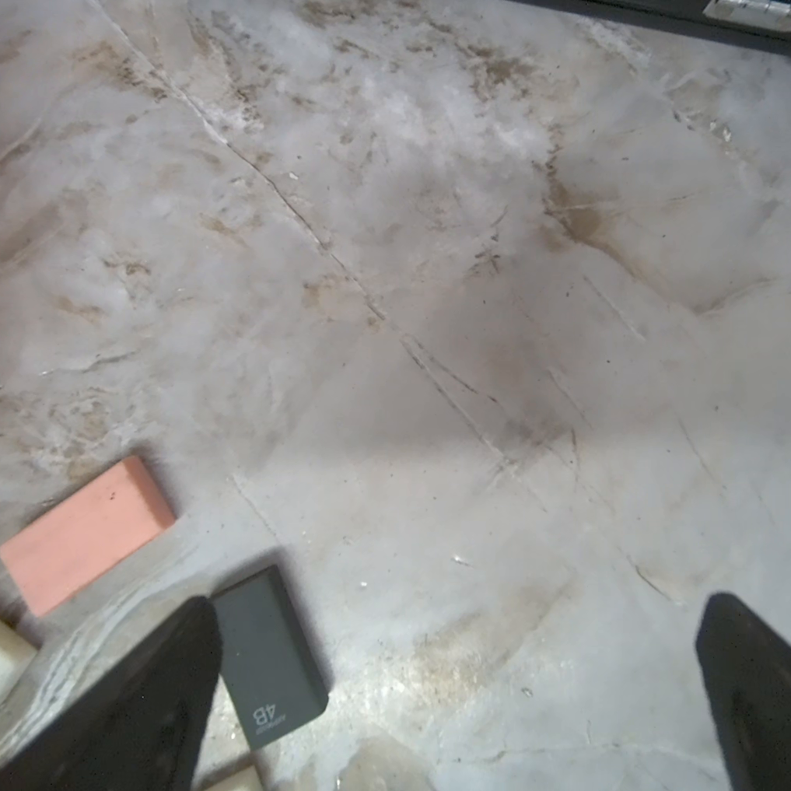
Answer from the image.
- How far from the camera would you say the dark eraser at x=274, y=680 is?
- 16.2 centimeters
- Report the horizontal and vertical correction that brings the gripper in line with the dark eraser at x=274, y=680.
- 5.9 centimeters to the left, 7.6 centimeters down
- how far from the pink eraser at x=107, y=520 are the gripper tips right now
- 13.1 centimeters
